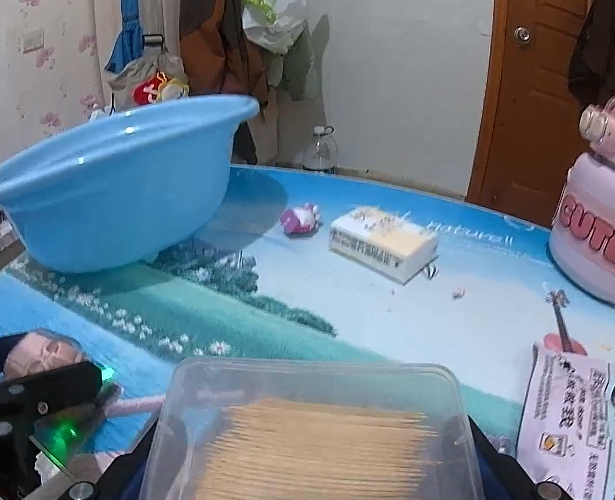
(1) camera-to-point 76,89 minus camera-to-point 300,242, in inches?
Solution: Approximately 33 inches
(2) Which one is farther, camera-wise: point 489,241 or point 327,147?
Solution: Point 327,147
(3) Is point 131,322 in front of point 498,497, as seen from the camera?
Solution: No
